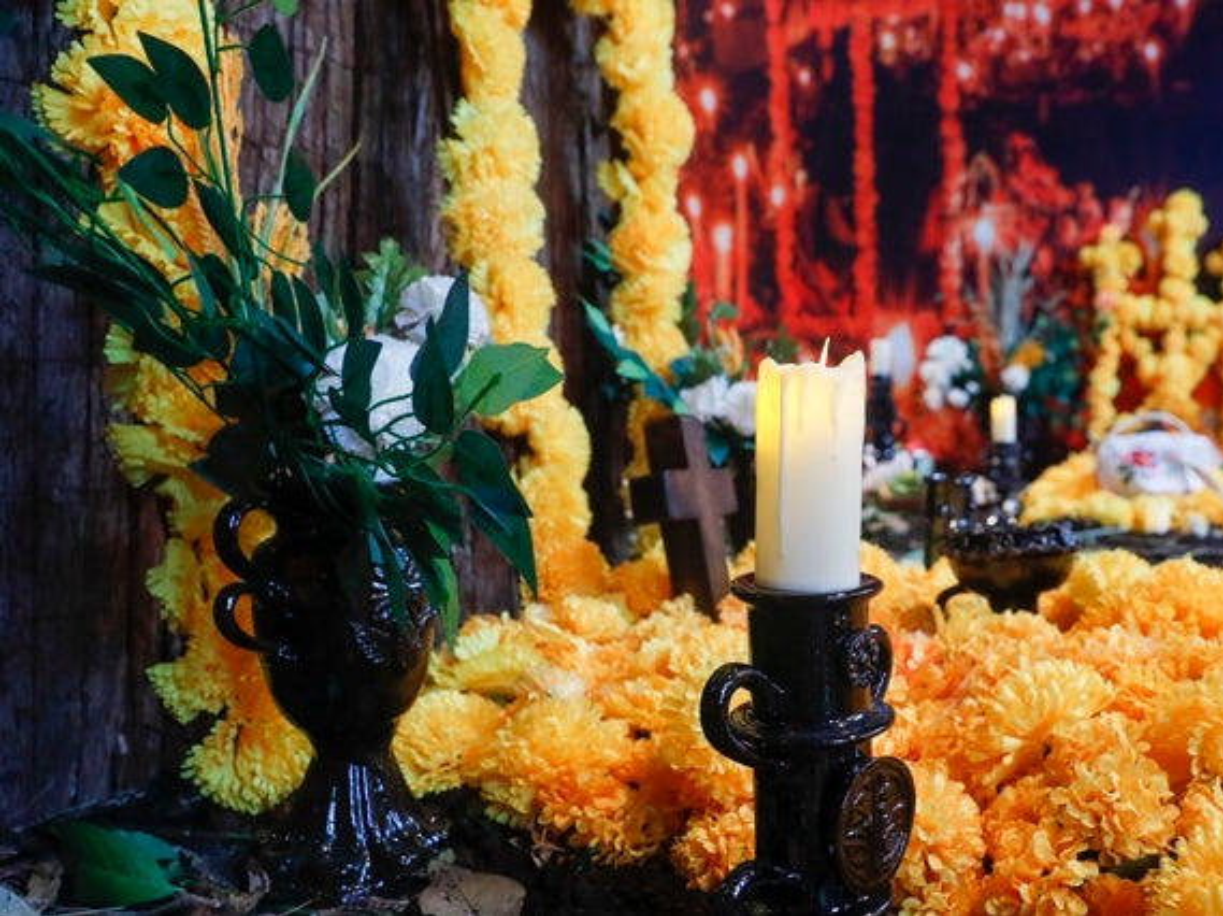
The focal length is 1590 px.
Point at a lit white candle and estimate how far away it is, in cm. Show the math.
Location: (809, 474)
Edge pixels: (804, 592), (824, 349)
Span in pixels = √((824 − 804)² + (592 − 349)²) = 244 px
Real span ≈ 11.3 cm
Depth = focal length × real span ÷ span in pixels = 1590 × 11.3 ÷ 244 = 73.6 cm
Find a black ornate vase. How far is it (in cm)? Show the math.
Location: (332, 699)
Edge pixels: (297, 510), (370, 893)
Span in pixels = √((370 − 297)² + (893 − 510)²) = 390 px
Real span ≈ 21.4 cm
Depth = focal length × real span ÷ span in pixels = 1590 × 21.4 ÷ 390 = 87.2 cm
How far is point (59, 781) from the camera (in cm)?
98.0
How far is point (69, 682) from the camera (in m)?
0.983
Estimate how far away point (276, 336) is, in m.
0.824
